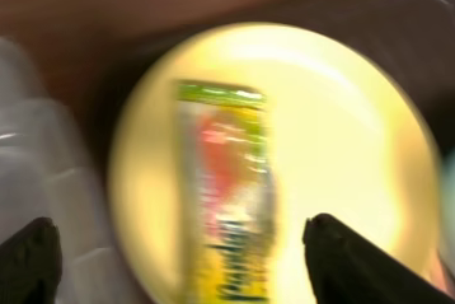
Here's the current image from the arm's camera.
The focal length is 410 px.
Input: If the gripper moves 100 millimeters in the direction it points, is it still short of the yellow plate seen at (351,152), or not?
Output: Yes.
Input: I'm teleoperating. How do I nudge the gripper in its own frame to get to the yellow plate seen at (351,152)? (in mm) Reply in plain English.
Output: Measured from the fingertips in the gripper's frame, the yellow plate seen at (351,152) lies 109 millimeters to the right, 75 millimeters down and 145 millimeters forward.
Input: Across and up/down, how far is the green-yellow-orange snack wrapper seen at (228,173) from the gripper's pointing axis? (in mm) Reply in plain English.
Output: To line the gripper up with the green-yellow-orange snack wrapper seen at (228,173) in its own frame, it should move 29 millimeters to the right and 74 millimeters down.
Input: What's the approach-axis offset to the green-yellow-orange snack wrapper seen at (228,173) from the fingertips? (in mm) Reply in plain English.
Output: The forward distance from the fingertips along the gripper's axis to the green-yellow-orange snack wrapper seen at (228,173) is 121 millimeters.
